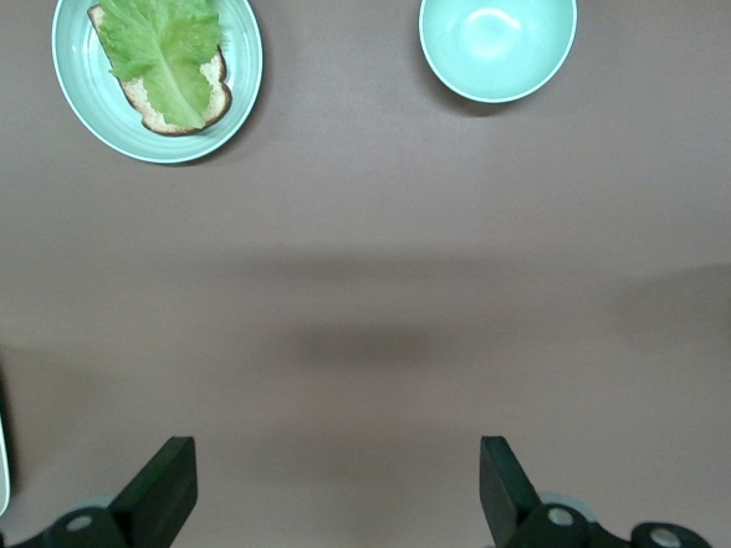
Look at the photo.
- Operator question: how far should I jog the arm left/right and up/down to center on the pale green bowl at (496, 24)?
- Right: 12.9 centimeters and up: 26.2 centimeters.
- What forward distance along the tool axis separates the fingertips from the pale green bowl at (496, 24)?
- Roughly 30.9 centimeters.
